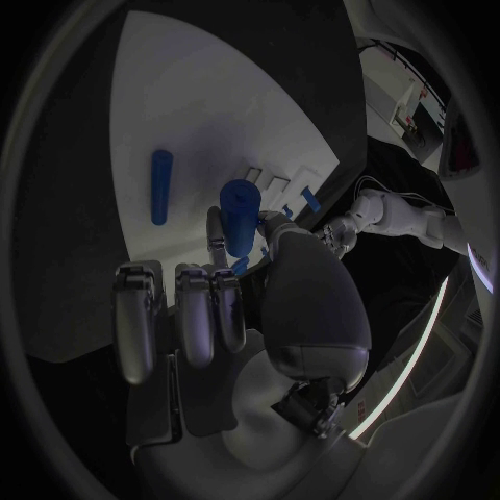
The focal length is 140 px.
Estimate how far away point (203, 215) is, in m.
0.147
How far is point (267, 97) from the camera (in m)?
0.083
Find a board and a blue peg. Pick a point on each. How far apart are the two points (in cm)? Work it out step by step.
Board: at (220, 94), depth: about 6.8 cm
Blue peg: at (160, 185), depth: about 7.9 cm
Difference in the image plane: about 6.0 cm
Depth difference = 7.9 - 6.8 = 1.1 cm
Straight-line distance = sqrt(difference in the image plane^2 + depth difference^2) = sqrt(6.0^2 + 1.1^2) = 6.1 cm
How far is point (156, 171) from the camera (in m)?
0.072
